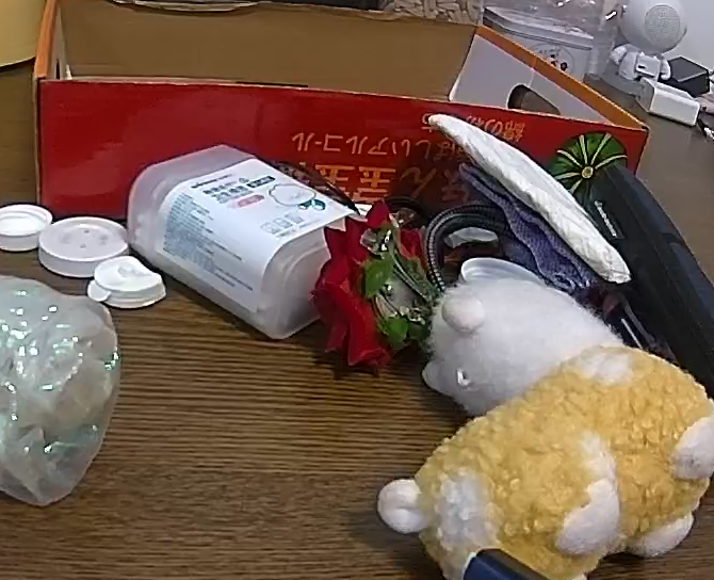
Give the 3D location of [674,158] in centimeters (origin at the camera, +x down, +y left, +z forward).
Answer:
(-12.0, -28.7, 66.6)

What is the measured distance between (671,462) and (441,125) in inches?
7.47

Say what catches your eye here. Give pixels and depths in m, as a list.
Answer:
- yellow-and-white plush sheep [557,462]: 0.195 m
- open red cardboard box [259,130]: 0.357 m

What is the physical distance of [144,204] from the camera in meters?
0.311

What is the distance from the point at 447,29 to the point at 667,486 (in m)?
0.461

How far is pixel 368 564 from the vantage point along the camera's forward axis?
8.60 inches

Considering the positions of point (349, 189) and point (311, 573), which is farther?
point (349, 189)

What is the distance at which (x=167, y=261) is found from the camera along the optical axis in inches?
12.33

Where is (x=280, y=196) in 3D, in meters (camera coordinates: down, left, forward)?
(-0.037, 0.030, 0.315)

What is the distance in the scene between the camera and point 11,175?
392mm

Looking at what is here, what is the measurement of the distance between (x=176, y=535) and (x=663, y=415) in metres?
0.145

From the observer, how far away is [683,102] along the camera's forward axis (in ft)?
2.591

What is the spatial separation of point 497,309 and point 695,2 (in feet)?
2.701

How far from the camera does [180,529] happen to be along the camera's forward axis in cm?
21.5

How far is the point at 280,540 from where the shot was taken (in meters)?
0.220

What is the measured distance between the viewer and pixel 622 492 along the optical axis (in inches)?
8.06

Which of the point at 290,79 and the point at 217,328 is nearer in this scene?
the point at 217,328

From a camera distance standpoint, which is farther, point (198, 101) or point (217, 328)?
point (198, 101)
